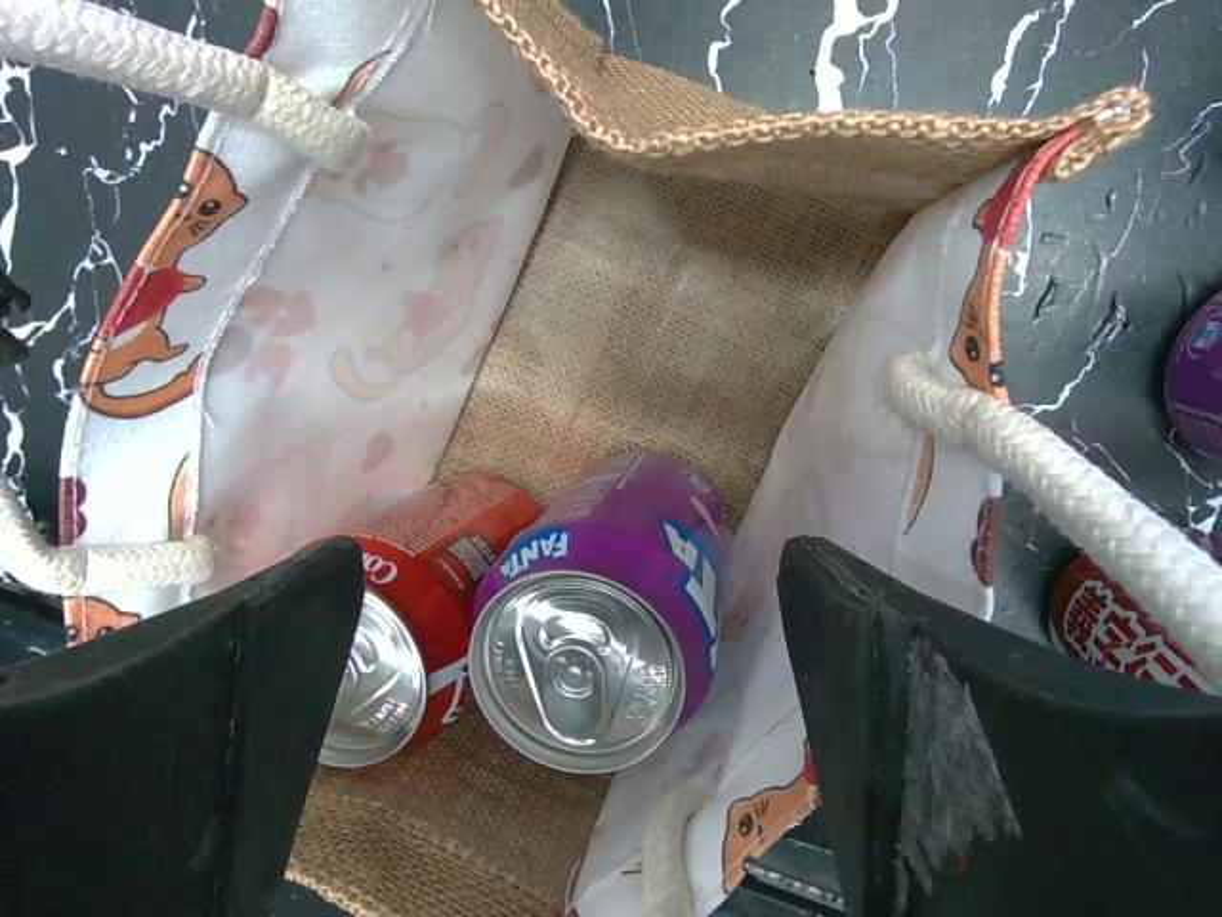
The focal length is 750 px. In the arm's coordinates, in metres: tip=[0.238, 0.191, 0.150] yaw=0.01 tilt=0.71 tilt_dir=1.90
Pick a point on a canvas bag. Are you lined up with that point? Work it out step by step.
Canvas bag: pixel (680, 300)
Going straight down, the gripper lands at: (675, 437)
Gap right in the image ≈ 0.000 m
Gap up in the image ≈ 0.049 m
Image right, in the arm's axes = (cos(yaw), sin(yaw)) = (cos(0.01), sin(0.01)) = (1.000, 0.010)
Image up, in the arm's axes = (-sin(yaw), cos(yaw)) = (-0.010, 1.000)
Move = gap right × image right + gap up × image up = 0.000 × (1.000, 0.010) + 0.049 × (-0.010, 1.000) = (0.000, 0.049) m
Goal = tip + move = (0.238, 0.191) + (0.000, 0.049) = (0.238, 0.240) m
Distance to move = √(0.000² + 0.049²) = 0.049 m
Lined up (within 0.02 m)? 0.049 ≥ 0.02, so no
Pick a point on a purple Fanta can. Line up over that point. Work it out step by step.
Purple Fanta can: pixel (600, 602)
Going straight down, the gripper lands at: (675, 437)
Gap right in the image ≈ 0.000 m
Gap up in the image ≈ -0.021 m
Image right, in the arm's axes = (cos(yaw), sin(yaw)) = (cos(0.01), sin(0.01)) = (1.000, 0.010)
Image up, in the arm's axes = (-sin(yaw), cos(yaw)) = (-0.010, 1.000)
Move = gap right × image right + gap up × image up = 0.000 × (1.000, 0.010) + (-0.021) × (-0.010, 1.000) = (0.000, -0.021) m
Goal = tip + move = (0.238, 0.191) + (0.000, -0.021) = (0.238, 0.170) m
Distance to move = √(0.000² + (-0.021)²) = 0.021 m
Lined up to begin with (within 0.02 m)? 0.021 ≥ 0.02, so no
